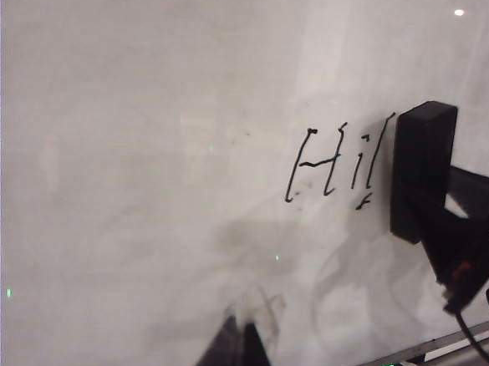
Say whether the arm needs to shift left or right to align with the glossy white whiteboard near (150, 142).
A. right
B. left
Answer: B.
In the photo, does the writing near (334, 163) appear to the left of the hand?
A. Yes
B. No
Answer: B.
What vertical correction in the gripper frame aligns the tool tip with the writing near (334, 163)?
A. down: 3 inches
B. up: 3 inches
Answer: A.
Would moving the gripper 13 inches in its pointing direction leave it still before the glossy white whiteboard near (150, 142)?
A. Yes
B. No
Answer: B.
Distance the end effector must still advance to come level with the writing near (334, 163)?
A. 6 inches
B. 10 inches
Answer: B.
